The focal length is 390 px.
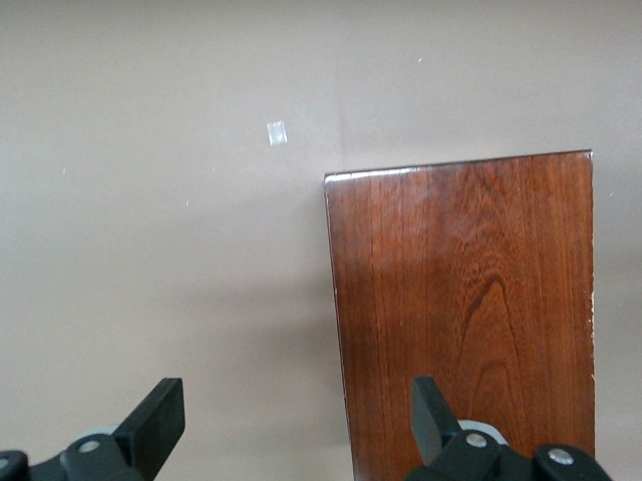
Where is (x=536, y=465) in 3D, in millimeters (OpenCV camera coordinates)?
(55, 57, 100)

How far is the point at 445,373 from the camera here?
388 millimetres

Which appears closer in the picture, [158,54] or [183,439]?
[158,54]

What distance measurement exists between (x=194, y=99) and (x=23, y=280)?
372 mm

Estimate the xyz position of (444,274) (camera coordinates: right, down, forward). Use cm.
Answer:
(11.7, 2.8, 37.5)

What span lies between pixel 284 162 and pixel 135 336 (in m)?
0.347

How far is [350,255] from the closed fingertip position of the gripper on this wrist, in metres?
0.216

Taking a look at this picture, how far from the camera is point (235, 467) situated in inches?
24.38

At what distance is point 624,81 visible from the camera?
55.9cm

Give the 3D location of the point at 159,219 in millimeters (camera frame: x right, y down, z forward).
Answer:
(-241, -37, 570)

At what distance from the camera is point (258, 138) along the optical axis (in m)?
0.559

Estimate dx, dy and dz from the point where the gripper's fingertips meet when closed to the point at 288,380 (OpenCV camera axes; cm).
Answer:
(-4.5, 14.9, 43.9)

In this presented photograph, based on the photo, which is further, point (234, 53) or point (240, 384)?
point (240, 384)

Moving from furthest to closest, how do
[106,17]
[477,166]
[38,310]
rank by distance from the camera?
1. [38,310]
2. [106,17]
3. [477,166]

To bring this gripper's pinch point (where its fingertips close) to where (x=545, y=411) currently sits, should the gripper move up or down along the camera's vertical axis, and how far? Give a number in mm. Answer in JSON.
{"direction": "down", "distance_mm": 109}

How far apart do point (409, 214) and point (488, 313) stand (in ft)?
0.412

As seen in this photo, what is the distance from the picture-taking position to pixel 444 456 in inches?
4.06

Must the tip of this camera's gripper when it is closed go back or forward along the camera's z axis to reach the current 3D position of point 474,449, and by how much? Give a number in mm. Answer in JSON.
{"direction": "back", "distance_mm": 63}

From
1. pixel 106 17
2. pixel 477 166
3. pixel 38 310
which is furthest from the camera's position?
pixel 38 310

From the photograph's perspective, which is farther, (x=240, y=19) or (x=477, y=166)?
(x=240, y=19)

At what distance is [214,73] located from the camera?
1.793 ft

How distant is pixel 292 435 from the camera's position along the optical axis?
61.5cm

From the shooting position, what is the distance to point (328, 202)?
1.198ft

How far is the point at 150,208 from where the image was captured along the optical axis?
1.863 ft

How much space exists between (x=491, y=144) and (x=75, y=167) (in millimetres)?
606

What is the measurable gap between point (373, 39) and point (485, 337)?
0.423 metres

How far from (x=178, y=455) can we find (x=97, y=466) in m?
0.611
